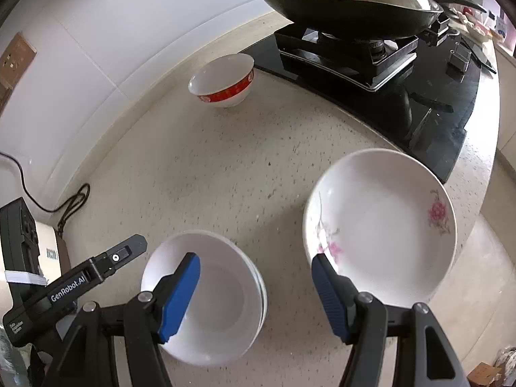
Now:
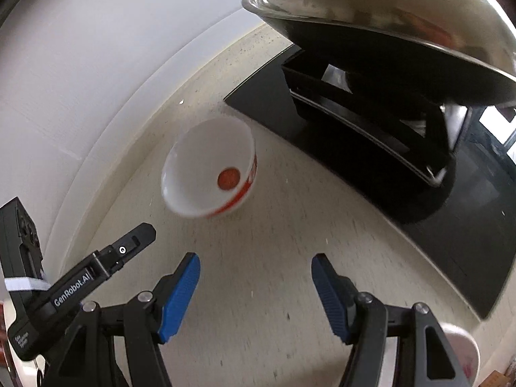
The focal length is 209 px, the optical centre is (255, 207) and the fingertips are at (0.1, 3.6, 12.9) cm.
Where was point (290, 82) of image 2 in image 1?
[279, 44]
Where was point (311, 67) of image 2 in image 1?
[294, 35]
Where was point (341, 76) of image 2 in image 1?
[315, 35]
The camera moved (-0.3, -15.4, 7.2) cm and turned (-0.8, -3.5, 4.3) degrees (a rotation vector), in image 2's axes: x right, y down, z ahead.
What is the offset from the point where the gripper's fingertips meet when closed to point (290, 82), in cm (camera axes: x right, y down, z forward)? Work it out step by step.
Match in image 1: (279, 44)
Lens distortion: too large to triangulate
Depth by eye ≈ 20.9 cm
Right of the camera ≈ 4.1 cm
Down from the camera ≈ -14.4 cm
From the fingertips = (right, down, depth) − fingertips = (4.1, -14.4, 20.9) − (0.1, 3.6, 12.9) = (4.0, -18.0, 8.0) cm
Between the fingers? no
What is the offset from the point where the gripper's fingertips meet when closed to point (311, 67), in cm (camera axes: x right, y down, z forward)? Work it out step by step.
Match in image 1: (294, 35)
Lens distortion: too large to triangulate
Depth by eye ≈ 20.8 cm
Right of the camera ≈ 6.9 cm
Down from the camera ≈ -17.2 cm
From the fingertips = (right, down, depth) − fingertips = (6.9, -17.2, 20.8) − (0.1, 3.6, 12.9) = (6.8, -20.8, 7.9) cm
Between the fingers? no
